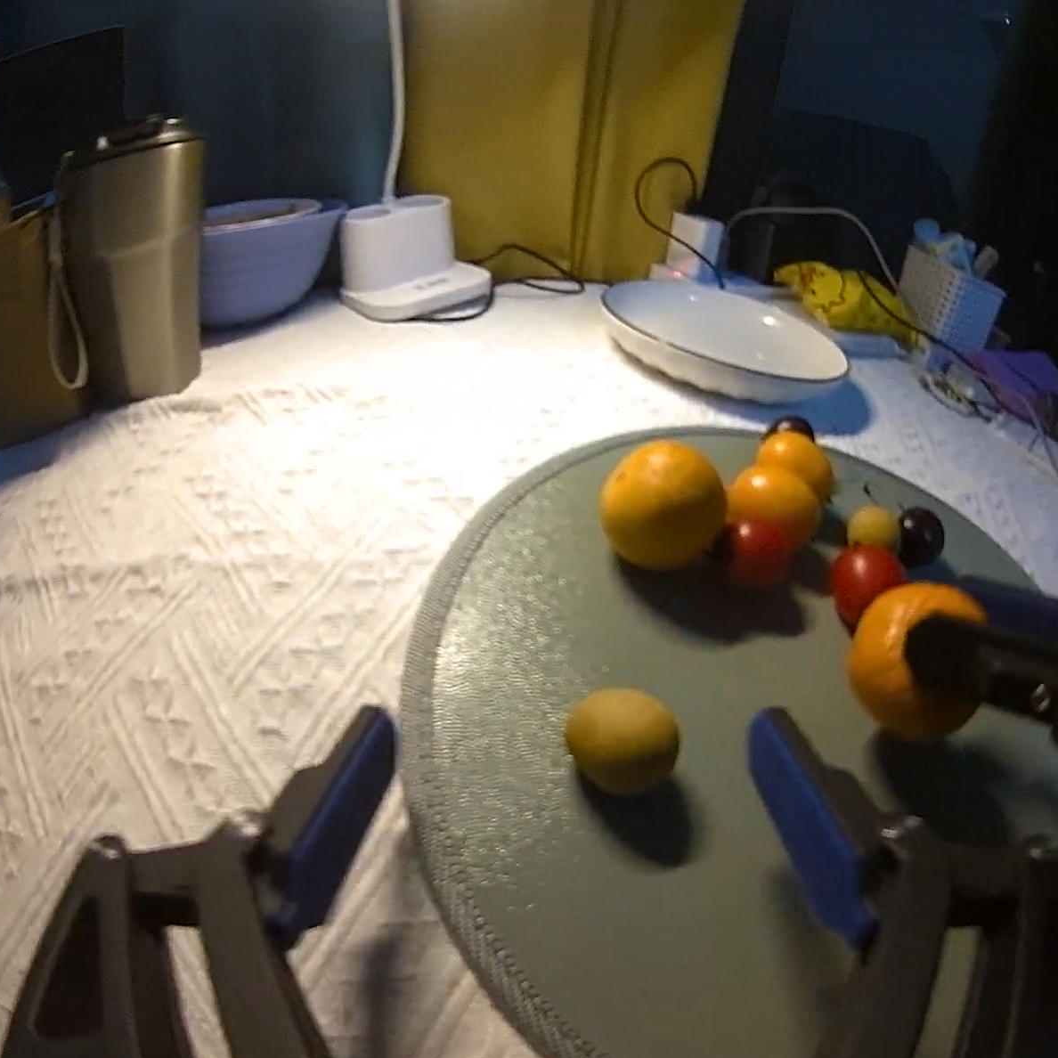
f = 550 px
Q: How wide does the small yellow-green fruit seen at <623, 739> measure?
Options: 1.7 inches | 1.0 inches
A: 1.0 inches
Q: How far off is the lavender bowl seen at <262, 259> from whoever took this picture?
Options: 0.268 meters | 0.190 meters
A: 0.268 meters
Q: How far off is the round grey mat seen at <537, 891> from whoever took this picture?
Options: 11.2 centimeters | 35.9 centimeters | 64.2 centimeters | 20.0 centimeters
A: 11.2 centimeters
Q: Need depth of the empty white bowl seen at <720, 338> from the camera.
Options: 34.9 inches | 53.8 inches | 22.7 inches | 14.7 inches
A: 14.7 inches
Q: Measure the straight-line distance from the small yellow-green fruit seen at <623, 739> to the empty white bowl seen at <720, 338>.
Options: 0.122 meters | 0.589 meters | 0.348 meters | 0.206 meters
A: 0.348 meters
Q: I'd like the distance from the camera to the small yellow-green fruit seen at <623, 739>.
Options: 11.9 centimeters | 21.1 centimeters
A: 11.9 centimeters
